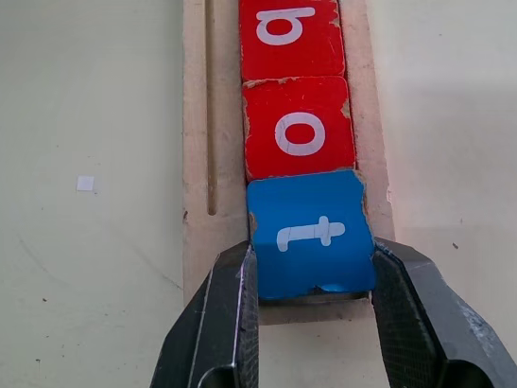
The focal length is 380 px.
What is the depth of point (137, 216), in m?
0.110
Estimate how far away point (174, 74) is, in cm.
11.9
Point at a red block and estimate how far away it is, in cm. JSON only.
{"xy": [290, 37], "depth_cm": 11.1}
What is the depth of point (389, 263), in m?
0.081
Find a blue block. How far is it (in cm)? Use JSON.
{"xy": [312, 237], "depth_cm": 9.3}
